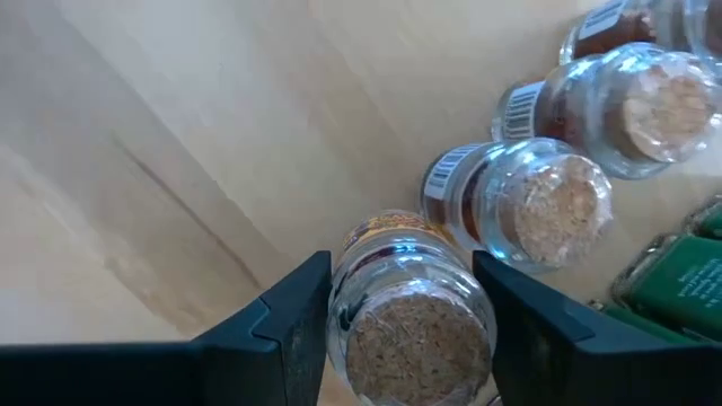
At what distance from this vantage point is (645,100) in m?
0.097

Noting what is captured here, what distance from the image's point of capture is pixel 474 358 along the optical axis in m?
0.070

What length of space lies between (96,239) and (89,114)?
0.057 m

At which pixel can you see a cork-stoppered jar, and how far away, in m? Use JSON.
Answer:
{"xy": [412, 305], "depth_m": 0.069}

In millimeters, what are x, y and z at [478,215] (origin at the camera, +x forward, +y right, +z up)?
(106, 32, -3)

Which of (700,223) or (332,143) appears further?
(700,223)

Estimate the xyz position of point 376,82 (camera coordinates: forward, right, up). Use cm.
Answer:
(13.9, 0.3, 4.6)

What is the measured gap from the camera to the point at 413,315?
0.069 meters

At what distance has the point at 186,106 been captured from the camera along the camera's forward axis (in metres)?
0.135

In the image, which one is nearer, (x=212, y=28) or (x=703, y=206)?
(x=212, y=28)

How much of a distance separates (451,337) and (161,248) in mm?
154

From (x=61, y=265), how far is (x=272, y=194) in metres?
0.113

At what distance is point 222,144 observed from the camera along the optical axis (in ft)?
0.440

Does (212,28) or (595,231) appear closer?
(595,231)

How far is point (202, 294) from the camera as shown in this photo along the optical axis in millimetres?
179

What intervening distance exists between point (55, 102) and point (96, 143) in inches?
0.91

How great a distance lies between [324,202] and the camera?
141 mm

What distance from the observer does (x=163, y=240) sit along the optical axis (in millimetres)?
173
